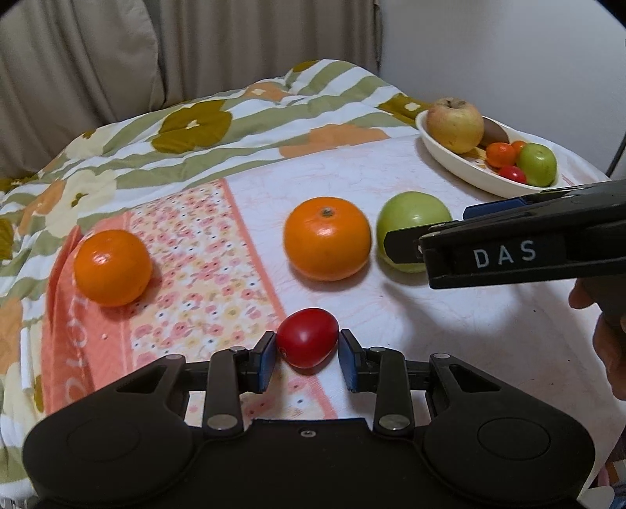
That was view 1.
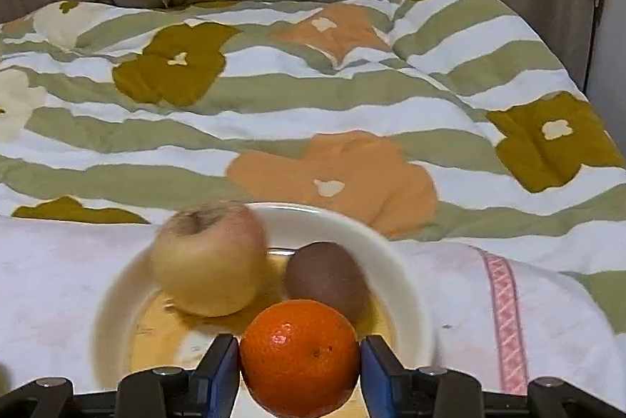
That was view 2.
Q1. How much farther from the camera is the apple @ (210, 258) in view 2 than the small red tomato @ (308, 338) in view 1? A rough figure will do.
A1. 158 mm

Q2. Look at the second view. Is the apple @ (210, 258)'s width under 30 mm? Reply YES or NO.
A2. NO

